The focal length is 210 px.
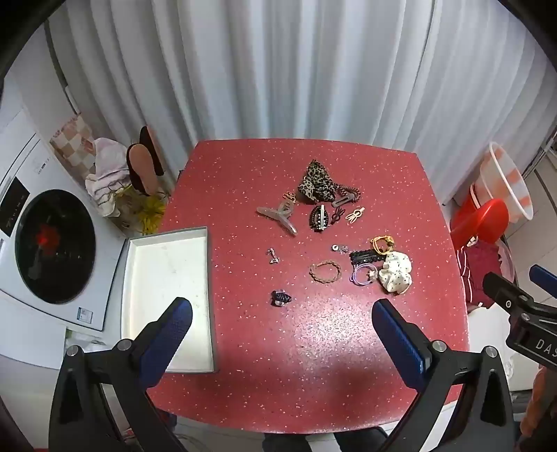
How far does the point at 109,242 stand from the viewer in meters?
0.905

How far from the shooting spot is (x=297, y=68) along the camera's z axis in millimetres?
538

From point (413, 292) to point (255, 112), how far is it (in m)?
0.793

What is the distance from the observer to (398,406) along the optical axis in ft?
0.891

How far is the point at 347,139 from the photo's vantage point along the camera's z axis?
0.813 meters

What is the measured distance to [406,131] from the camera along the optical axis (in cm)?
69.1

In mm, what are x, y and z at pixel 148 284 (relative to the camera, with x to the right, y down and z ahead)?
(-288, 100, 397)

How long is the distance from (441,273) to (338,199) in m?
0.312

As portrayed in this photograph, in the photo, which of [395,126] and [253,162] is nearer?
[253,162]

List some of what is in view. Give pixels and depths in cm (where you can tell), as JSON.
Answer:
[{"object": "braided brown bracelet", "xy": [325, 272]}, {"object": "leopard scrunchie", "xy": [314, 183], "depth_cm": 48.1}, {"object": "open white box", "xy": [167, 295], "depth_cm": 38.6}, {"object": "washing machine", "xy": [52, 243]}, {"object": "red speckled table", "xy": [243, 174], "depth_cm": 54.8}, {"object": "purple hair tie", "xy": [362, 274]}]

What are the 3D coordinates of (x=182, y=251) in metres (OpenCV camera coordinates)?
(-0.213, 0.028, 0.434)

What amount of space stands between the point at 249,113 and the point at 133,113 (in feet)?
1.726

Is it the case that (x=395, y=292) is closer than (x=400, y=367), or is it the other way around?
(x=400, y=367)

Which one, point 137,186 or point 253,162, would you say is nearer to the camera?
point 253,162

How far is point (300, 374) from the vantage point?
0.322 m

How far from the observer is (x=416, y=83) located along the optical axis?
0.493 m

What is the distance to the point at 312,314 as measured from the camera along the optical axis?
37.4 centimetres

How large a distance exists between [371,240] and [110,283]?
125.6 centimetres
